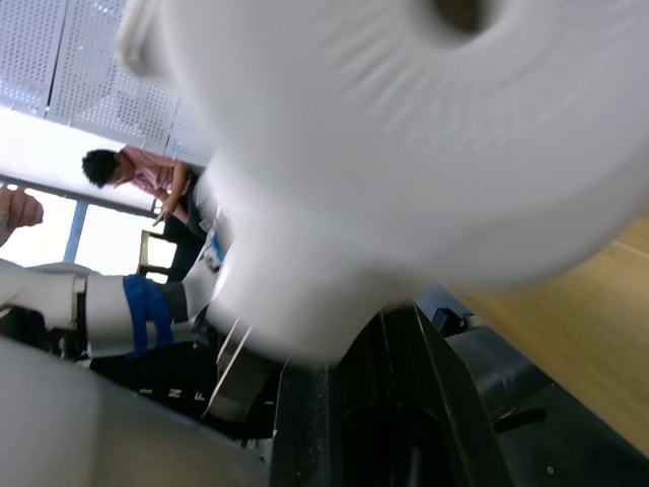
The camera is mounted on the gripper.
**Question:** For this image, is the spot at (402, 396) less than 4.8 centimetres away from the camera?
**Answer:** No

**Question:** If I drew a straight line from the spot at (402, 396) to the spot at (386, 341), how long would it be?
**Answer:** 1.0 centimetres

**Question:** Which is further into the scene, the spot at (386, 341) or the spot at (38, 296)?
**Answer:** The spot at (38, 296)

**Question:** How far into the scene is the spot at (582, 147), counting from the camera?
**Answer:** 4.9 centimetres

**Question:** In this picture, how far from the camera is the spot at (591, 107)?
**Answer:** 4.9 centimetres

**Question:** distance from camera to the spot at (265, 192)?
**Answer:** 6.0 centimetres

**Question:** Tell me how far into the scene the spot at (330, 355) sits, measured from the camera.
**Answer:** 6.4 centimetres

